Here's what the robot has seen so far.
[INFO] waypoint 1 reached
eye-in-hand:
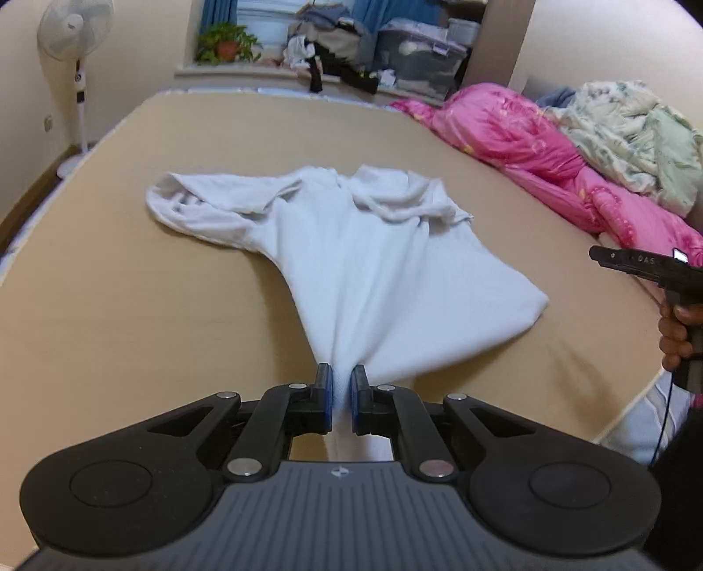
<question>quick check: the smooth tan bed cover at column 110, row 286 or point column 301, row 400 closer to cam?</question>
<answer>point column 301, row 400</answer>
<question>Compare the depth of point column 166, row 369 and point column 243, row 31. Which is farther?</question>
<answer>point column 243, row 31</answer>
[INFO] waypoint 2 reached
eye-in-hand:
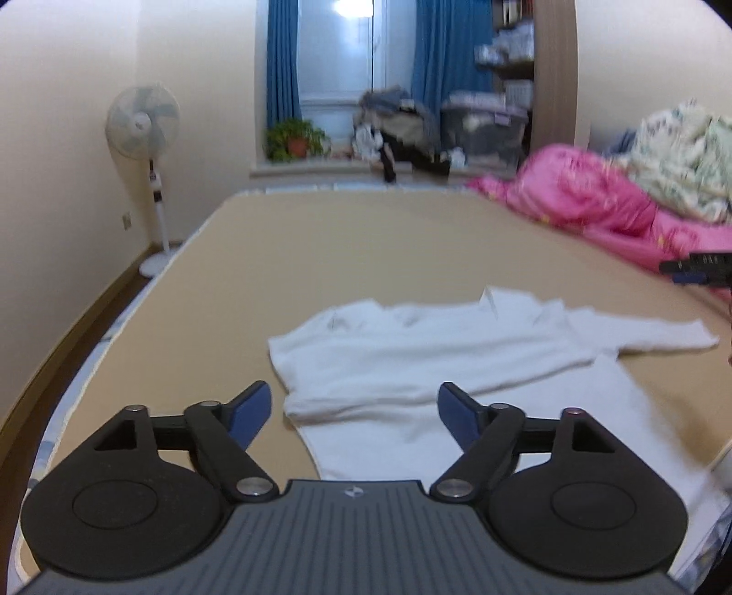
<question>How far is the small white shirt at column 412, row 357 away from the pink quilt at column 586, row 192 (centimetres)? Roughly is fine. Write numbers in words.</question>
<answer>one hundred eleven centimetres</answer>
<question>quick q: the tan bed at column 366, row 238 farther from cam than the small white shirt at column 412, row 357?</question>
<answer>yep</answer>
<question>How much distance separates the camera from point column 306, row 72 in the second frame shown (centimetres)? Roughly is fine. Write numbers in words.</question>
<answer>two hundred twenty centimetres</answer>
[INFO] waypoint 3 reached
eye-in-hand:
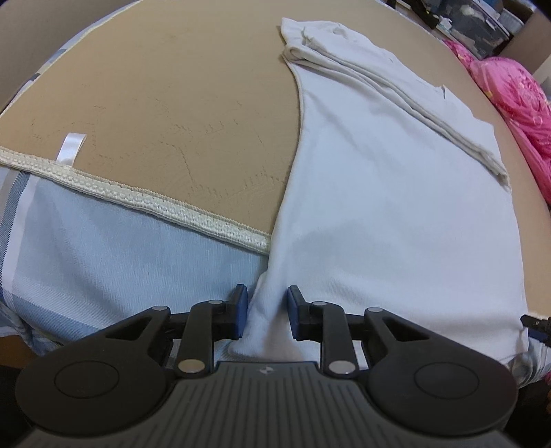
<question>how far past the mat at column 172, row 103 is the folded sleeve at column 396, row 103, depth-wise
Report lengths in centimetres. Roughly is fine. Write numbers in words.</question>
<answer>ten centimetres</answer>
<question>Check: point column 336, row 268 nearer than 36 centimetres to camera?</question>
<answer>yep</answer>
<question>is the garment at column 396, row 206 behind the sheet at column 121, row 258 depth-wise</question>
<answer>yep</answer>
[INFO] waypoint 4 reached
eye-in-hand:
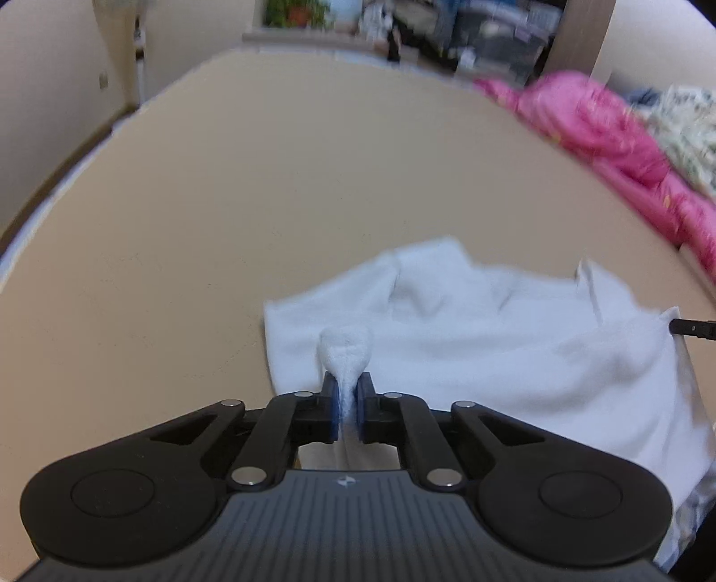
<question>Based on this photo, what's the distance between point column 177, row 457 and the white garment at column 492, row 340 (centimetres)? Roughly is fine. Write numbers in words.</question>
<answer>twenty-two centimetres</answer>
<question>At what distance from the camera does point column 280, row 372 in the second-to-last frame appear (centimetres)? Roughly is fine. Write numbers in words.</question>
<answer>six centimetres</answer>
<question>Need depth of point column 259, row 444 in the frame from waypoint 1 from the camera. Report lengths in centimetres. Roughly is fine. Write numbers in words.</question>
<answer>seven centimetres</answer>
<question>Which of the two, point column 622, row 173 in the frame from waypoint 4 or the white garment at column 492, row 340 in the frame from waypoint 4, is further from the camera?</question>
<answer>point column 622, row 173 in the frame from waypoint 4</answer>
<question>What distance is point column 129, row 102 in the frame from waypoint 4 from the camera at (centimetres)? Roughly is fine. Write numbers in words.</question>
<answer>one hundred forty-one centimetres</answer>
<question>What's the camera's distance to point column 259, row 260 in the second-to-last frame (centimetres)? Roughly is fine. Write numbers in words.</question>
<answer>seventeen centimetres</answer>
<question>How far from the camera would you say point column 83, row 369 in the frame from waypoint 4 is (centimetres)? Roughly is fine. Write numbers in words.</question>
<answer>eighteen centimetres</answer>
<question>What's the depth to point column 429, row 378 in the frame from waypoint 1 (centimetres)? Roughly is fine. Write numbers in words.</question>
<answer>thirty-one centimetres</answer>
